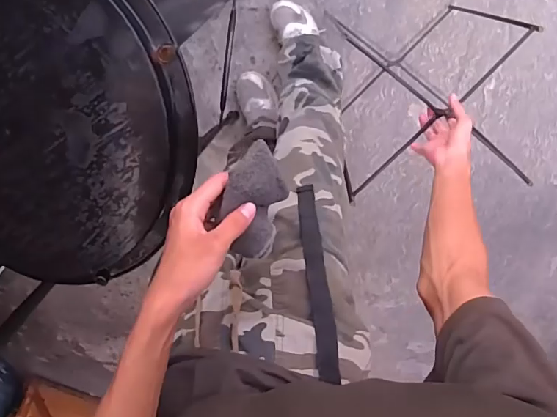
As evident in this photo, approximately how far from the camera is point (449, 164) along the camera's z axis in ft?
1.932

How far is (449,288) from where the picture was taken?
391 millimetres

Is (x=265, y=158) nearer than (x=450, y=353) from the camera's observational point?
No

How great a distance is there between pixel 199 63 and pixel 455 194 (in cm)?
84.2

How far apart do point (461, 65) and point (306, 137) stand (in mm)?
657

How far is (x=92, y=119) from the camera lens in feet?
1.484

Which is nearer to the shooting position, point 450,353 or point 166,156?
point 450,353

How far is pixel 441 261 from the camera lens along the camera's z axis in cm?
42.7

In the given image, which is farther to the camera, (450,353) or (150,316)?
(150,316)

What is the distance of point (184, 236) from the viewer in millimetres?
389

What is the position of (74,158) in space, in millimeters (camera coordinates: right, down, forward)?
(-234, -49, 479)

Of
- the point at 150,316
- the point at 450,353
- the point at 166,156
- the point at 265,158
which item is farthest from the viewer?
the point at 166,156

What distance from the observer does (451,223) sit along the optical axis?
0.483 meters

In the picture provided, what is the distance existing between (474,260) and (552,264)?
137.3 centimetres

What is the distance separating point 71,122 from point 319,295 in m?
0.346

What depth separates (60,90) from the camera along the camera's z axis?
0.437 metres

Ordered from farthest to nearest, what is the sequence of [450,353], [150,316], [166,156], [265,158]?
1. [166,156]
2. [265,158]
3. [150,316]
4. [450,353]

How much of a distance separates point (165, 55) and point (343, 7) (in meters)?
0.781

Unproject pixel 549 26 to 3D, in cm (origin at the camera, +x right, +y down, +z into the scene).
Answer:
(78.2, -50.8, 105.7)

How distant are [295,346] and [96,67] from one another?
1.199ft

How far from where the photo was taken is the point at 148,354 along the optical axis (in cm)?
36.8

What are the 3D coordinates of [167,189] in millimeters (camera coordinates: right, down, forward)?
(-125, -19, 502)

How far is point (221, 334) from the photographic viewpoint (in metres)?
0.514
